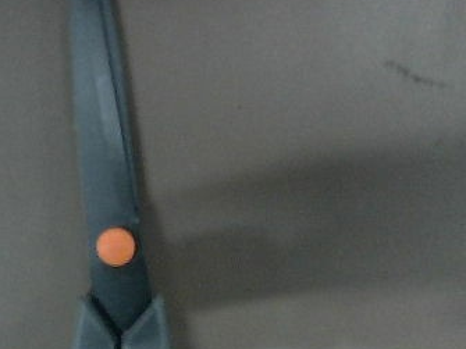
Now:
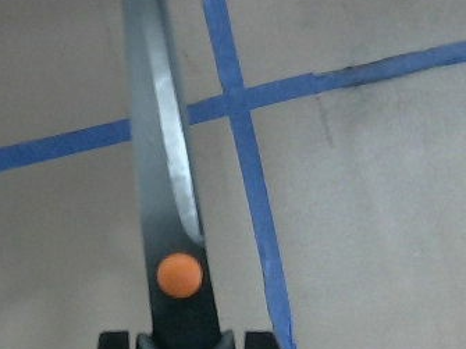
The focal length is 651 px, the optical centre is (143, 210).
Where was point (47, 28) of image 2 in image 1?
out of view
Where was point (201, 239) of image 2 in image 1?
moved
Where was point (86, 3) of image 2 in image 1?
out of view
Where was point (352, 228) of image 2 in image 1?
out of view
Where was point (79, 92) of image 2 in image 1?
out of view
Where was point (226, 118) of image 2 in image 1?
out of view
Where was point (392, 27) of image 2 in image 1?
out of view
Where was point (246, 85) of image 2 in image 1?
out of view
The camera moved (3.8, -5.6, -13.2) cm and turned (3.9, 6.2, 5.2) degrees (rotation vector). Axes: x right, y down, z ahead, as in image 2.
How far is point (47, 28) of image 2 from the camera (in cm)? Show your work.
Match in image 1: out of view, so can't triangulate
Depth by eye: about 28.1 cm
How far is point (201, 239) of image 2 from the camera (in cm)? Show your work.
Match in image 1: it moved, so can't triangulate
Depth by eye: about 14.8 cm
